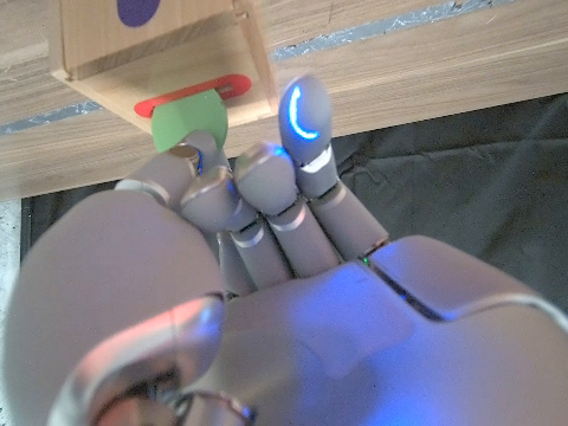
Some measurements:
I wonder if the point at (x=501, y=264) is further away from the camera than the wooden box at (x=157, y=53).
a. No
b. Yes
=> b. Yes
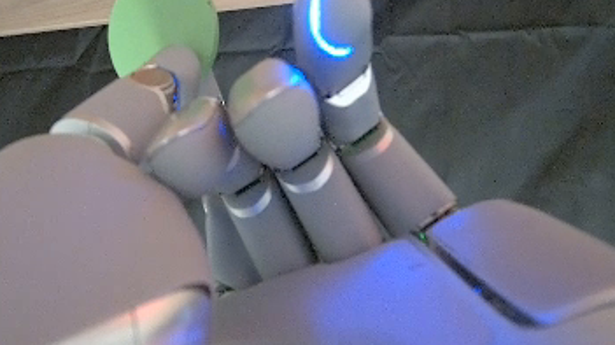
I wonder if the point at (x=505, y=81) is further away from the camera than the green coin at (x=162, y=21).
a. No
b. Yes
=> b. Yes
